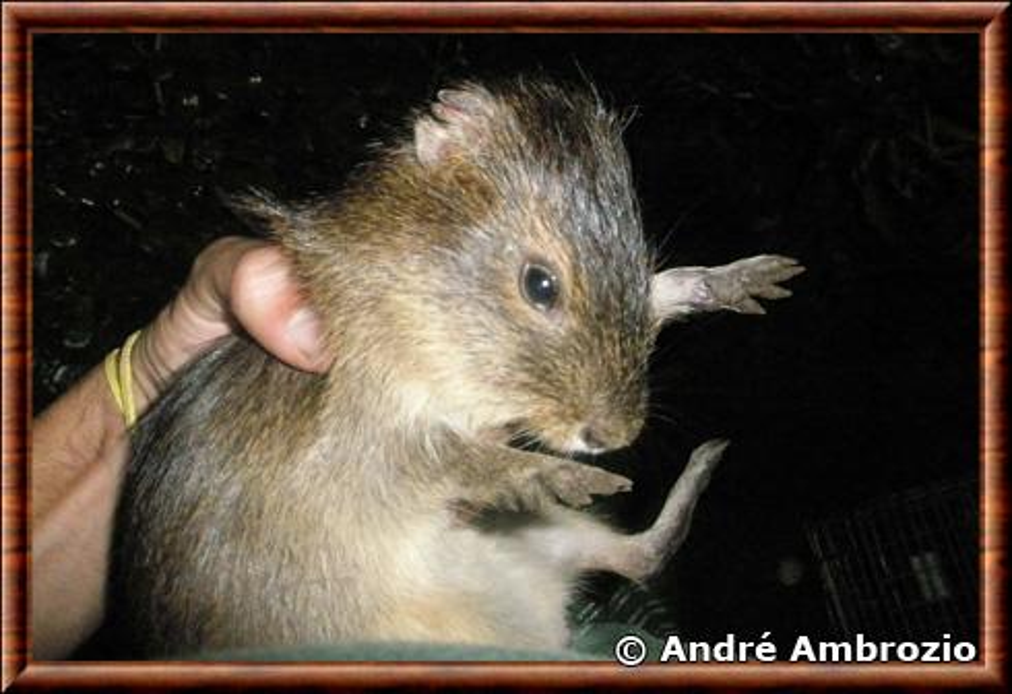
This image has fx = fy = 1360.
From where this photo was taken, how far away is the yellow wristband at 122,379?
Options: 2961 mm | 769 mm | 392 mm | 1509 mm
392 mm
